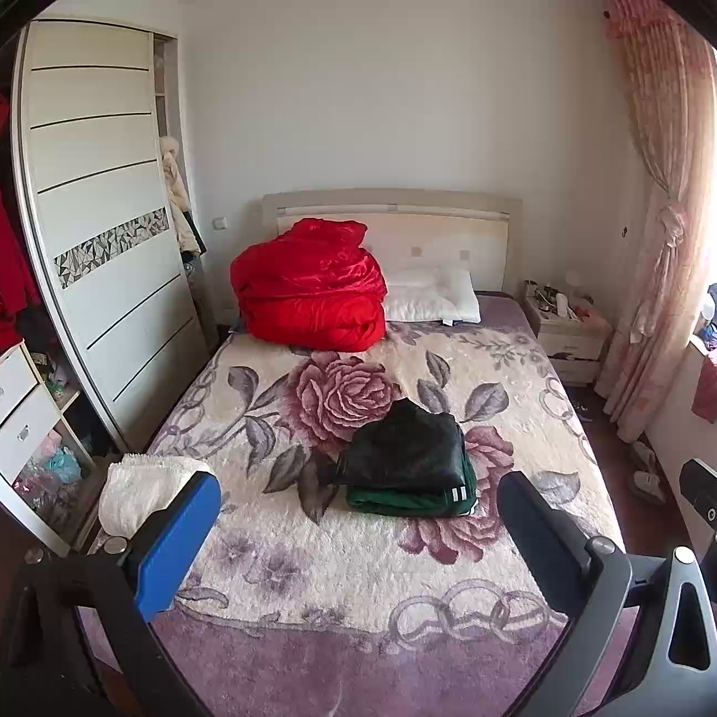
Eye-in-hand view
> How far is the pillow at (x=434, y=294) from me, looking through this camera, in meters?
1.507 meters.
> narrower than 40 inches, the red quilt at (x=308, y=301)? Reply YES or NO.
YES.
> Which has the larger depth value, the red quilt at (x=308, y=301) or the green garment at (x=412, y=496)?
The red quilt.
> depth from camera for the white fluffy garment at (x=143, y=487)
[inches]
27.0 inches.
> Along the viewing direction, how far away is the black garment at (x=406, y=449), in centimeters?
74.7 centimeters.
